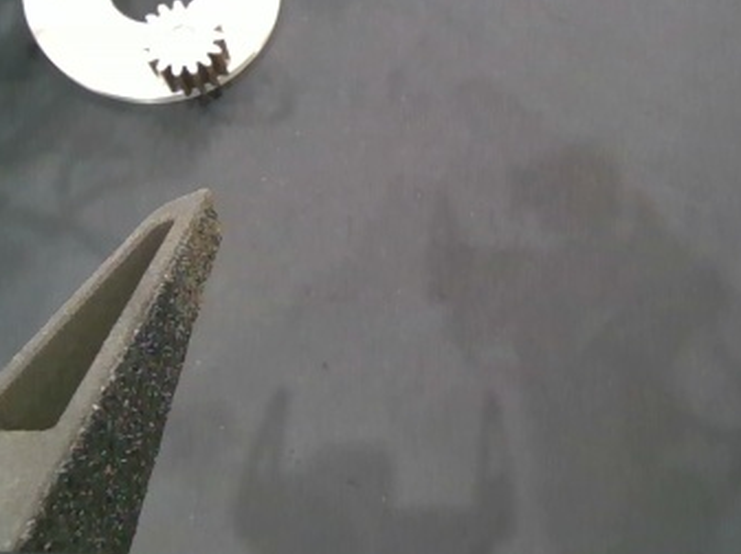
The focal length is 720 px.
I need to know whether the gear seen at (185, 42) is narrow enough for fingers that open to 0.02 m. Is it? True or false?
False.

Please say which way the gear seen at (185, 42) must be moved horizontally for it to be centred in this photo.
Right.

